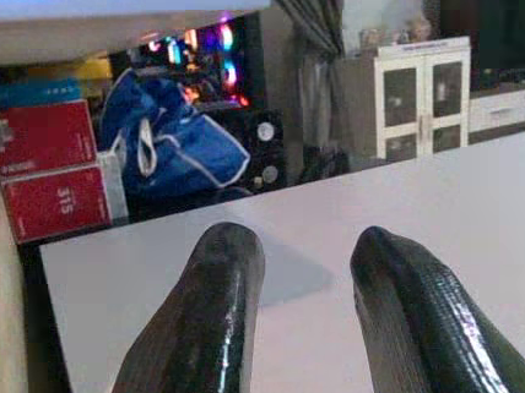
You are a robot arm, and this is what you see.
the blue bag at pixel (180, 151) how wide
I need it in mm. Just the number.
242

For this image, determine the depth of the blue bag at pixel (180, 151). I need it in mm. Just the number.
912

